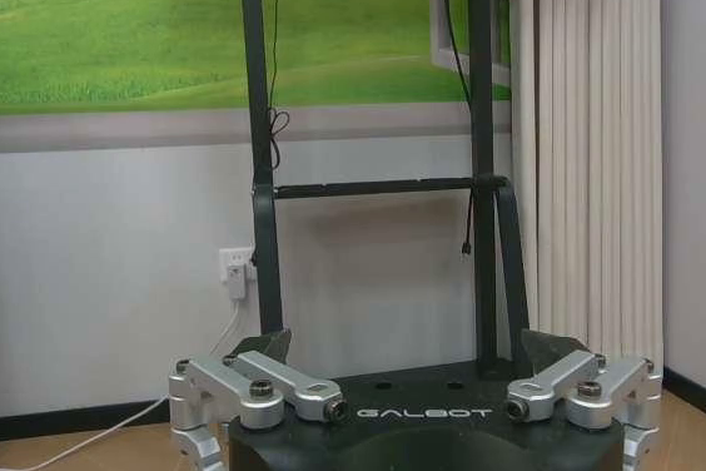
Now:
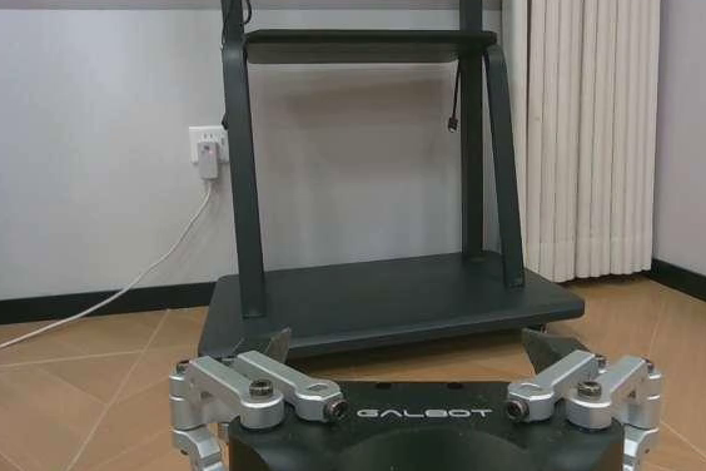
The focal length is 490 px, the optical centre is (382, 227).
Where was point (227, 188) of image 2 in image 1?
[253, 304]
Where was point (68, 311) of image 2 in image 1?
[108, 422]
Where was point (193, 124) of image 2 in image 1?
[223, 246]
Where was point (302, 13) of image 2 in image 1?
[325, 143]
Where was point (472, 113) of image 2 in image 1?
[484, 236]
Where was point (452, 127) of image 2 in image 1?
[466, 252]
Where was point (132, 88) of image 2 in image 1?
[168, 216]
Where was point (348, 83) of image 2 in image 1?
[367, 205]
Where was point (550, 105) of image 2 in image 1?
[558, 228]
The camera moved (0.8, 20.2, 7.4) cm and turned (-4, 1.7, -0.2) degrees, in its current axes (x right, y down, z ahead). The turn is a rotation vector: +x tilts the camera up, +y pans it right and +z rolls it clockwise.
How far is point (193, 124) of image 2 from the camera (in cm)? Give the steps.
In image 1: (223, 246)
Lens distortion: small
Corrected for the turn = (223, 246) rotated by (4, -1.7, 0.2) degrees = (207, 211)
Parallax in y = 211 - 124 = 87 px
Pixels from centre = 211 - 227 = -16 px
Depth = (focal length × move down - pixels from centre × move ahead) / parallax = (490 × 20.2 - (-16) × 7.4) / 87 = (9898 - (-118.4)) / 87 = 10016.4 / 87 = 115.1 cm
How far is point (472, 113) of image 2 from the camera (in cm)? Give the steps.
In image 1: (484, 236)
Lens distortion: small
Corrected for the turn = (484, 236) rotated by (4, -1.7, 0.2) degrees = (469, 202)
Parallax in y = 202 - 113 = 89 px
Pixels from centre = 202 - 227 = -25 px
Depth = (focal length × move down - pixels from centre × move ahead) / parallax = (490 × 20.2 - (-25) × 7.4) / 89 = (9898 - (-185)) / 89 = 10083 / 89 = 113.3 cm
